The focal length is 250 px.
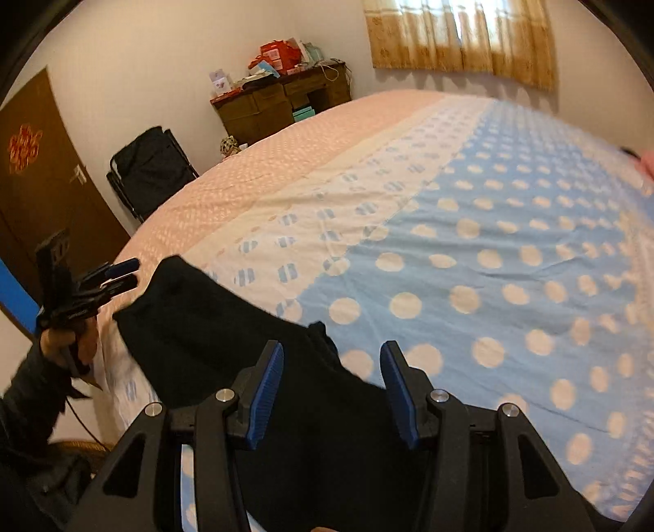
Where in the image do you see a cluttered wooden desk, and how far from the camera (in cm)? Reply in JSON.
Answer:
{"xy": [282, 98], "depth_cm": 153.6}

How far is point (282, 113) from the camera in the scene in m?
1.61

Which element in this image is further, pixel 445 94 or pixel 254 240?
pixel 445 94

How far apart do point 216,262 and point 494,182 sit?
45.5cm

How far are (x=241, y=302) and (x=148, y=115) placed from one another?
2138mm

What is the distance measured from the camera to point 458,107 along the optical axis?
2.211 ft

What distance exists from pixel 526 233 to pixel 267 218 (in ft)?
1.23

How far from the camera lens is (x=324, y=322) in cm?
23.6

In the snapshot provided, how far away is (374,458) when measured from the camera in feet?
0.47

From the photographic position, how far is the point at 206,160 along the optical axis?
6.027 feet

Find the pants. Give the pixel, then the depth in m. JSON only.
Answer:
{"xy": [213, 327], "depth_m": 0.233}

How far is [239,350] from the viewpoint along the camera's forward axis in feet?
0.70

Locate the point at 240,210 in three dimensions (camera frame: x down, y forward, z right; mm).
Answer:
(-124, 409, -155)

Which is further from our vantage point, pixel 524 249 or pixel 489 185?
pixel 489 185

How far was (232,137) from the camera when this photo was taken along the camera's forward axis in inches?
71.27

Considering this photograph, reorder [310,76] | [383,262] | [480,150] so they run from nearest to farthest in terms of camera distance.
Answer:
[383,262], [480,150], [310,76]

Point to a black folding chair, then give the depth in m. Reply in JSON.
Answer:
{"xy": [151, 167], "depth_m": 1.364}

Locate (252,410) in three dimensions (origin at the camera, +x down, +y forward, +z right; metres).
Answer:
(0.042, 0.071, -0.025)

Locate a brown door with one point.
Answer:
(36, 172)

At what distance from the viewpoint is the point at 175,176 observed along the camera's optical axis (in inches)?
59.42

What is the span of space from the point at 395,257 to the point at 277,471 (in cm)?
23.7
